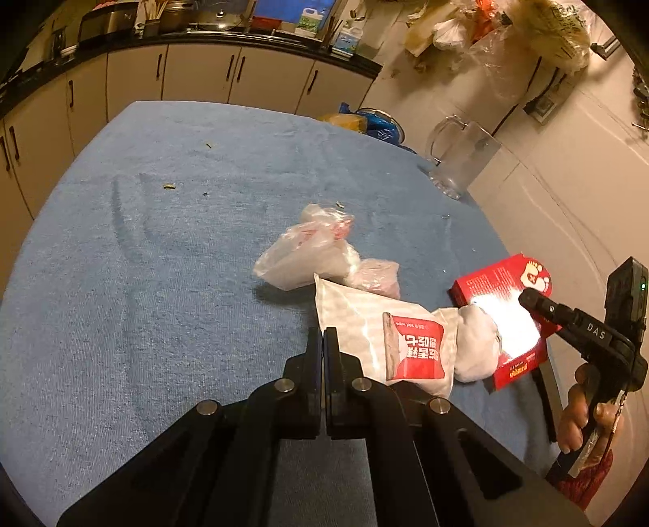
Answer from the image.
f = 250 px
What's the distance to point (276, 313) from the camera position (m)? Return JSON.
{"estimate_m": 0.162}

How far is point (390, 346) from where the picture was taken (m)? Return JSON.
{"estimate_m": 0.123}

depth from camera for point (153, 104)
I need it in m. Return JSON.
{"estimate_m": 0.261}

